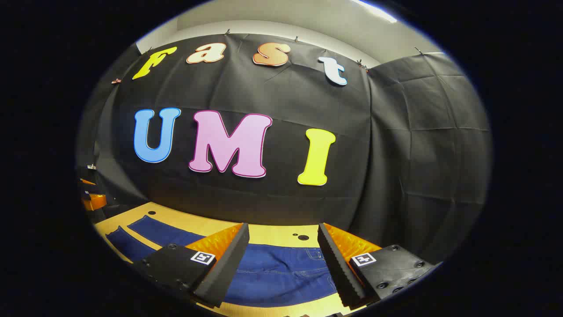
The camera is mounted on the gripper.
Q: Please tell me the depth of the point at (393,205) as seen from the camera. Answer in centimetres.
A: 58.8 cm
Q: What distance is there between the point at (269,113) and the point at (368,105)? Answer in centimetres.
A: 68.1 cm
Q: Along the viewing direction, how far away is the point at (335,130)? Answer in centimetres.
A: 68.3 cm
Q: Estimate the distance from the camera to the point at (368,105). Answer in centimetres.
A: 74.6 cm
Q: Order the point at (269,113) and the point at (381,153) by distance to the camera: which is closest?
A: The point at (269,113)
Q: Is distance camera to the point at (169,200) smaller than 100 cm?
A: Yes
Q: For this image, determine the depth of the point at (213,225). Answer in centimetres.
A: 59.0 cm
